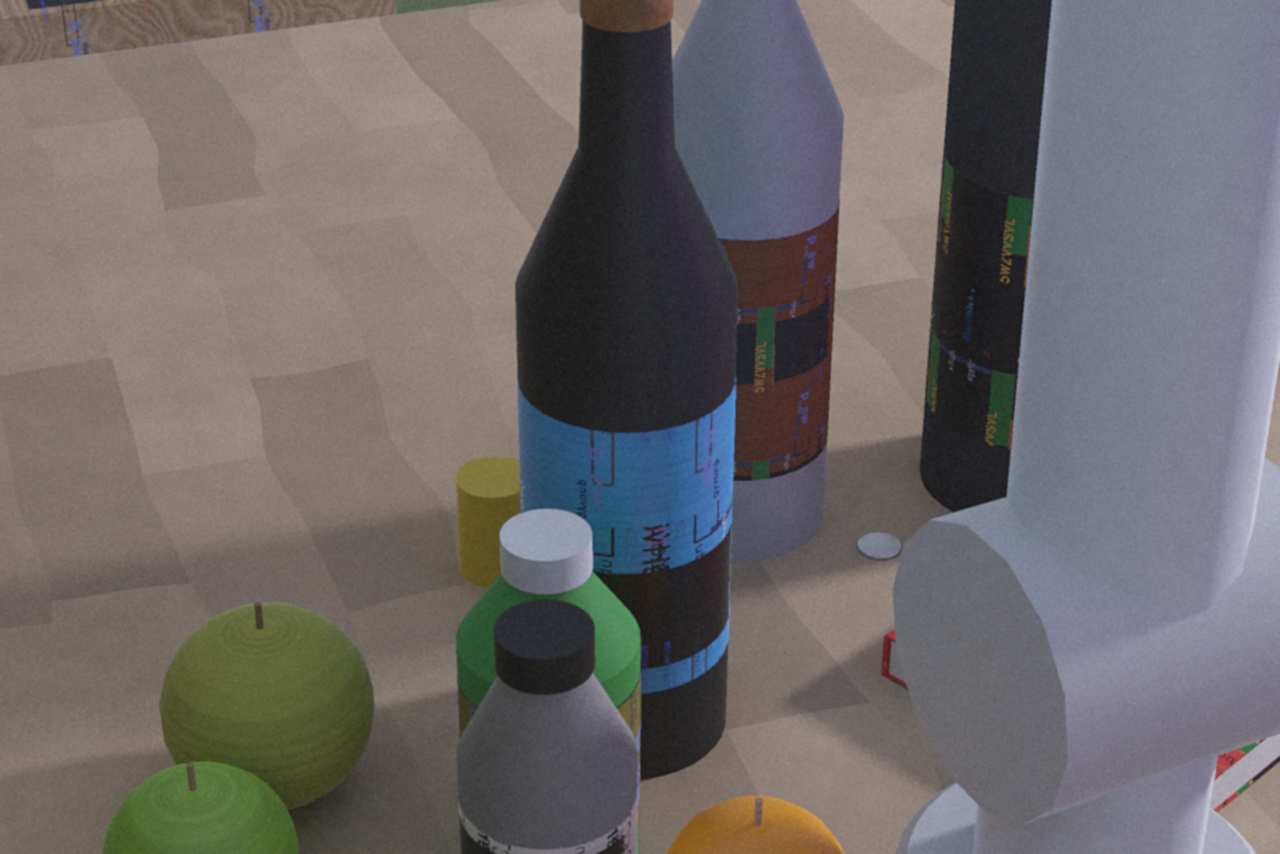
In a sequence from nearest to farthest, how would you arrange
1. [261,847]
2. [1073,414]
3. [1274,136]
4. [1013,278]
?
[1274,136]
[1073,414]
[261,847]
[1013,278]

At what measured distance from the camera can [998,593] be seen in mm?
714

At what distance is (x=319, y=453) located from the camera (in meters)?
1.09

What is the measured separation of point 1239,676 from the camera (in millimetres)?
721

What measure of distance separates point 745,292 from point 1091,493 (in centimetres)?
28.3

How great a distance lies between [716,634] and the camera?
0.89 m

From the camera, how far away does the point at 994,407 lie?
1.01 m

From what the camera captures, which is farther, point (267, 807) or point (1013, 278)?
point (1013, 278)

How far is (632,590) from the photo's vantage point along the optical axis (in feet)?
2.81

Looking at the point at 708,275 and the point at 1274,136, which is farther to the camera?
the point at 708,275

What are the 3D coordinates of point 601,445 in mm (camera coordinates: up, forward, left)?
(-6, 827, 13)

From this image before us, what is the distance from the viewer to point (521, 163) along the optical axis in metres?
1.34

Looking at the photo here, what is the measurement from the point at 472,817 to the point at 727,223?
0.29m

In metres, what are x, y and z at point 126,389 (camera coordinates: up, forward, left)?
(0.017, 1.139, 0.238)

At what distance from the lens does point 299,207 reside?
4.261 ft

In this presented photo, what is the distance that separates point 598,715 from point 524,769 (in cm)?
2.7

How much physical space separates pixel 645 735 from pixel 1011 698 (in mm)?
204
